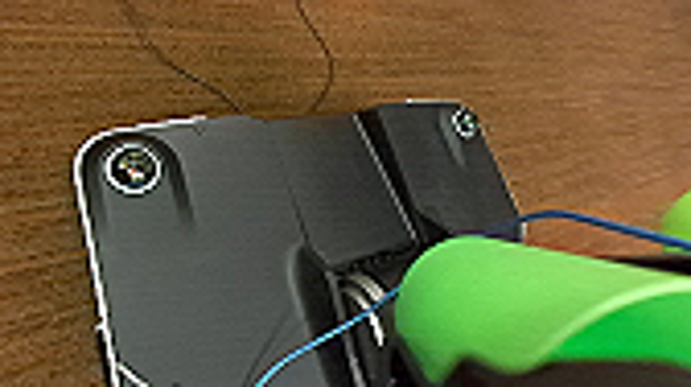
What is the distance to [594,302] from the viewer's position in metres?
0.122

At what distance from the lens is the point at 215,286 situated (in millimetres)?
415

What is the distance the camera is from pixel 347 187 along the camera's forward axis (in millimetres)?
577

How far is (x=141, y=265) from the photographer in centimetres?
39.7

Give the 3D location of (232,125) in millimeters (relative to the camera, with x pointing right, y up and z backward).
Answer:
(-149, 90, -492)

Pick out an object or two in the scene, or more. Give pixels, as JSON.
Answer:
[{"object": "blue cable", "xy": [577, 220]}]

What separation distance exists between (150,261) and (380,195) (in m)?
0.336

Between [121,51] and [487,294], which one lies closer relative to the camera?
[487,294]

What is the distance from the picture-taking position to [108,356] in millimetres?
365

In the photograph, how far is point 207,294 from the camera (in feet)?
1.346

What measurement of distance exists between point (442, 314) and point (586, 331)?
7.8 centimetres

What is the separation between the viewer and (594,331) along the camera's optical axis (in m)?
0.180

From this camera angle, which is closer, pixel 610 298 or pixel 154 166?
pixel 610 298

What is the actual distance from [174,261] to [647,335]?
0.404 m

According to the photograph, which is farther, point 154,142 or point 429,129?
point 429,129

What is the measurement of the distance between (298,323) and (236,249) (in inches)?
4.37

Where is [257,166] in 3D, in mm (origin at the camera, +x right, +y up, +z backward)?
(-114, 35, -482)

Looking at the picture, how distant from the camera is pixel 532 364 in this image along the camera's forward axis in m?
0.118
